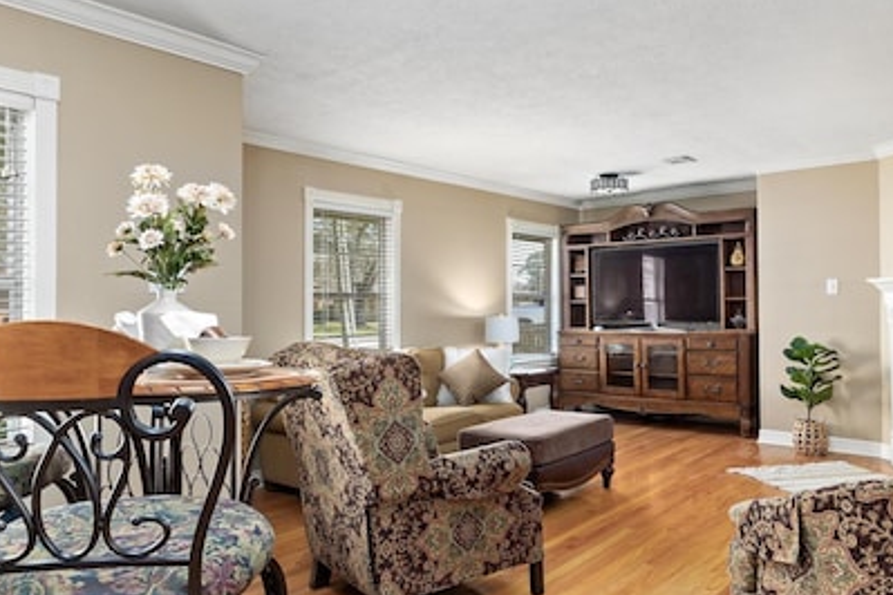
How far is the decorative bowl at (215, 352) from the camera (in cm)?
182.9
